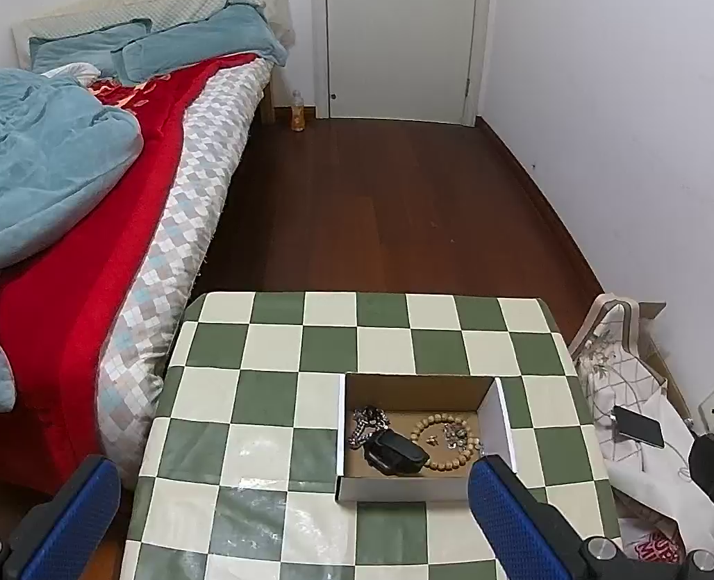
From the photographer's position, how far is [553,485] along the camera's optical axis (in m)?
0.42

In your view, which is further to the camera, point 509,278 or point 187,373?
point 509,278

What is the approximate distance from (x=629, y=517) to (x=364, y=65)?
7.301ft

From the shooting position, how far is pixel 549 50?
1416mm

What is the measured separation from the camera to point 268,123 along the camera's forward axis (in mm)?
2205

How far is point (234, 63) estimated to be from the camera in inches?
58.85

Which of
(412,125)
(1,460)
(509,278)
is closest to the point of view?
(1,460)

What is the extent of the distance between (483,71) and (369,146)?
0.85 meters

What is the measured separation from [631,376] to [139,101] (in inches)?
66.07

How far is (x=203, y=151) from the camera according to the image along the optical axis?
0.94 metres

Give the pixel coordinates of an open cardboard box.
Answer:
(409, 487)

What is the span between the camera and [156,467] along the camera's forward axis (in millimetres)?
403

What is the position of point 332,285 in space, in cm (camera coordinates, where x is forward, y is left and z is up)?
(127.0, 7.3, 1.2)

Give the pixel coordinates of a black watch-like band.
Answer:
(395, 452)

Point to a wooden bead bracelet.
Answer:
[449,446]

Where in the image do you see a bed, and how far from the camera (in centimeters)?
(25,251), 53.5 centimeters

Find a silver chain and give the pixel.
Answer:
(367, 420)

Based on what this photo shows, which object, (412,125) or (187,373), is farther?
(412,125)

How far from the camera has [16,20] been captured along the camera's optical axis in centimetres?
146.5

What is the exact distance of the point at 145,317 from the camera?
1.815ft

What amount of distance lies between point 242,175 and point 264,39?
0.65 meters

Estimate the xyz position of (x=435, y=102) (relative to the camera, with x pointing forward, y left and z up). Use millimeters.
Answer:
(2235, -469, 1063)
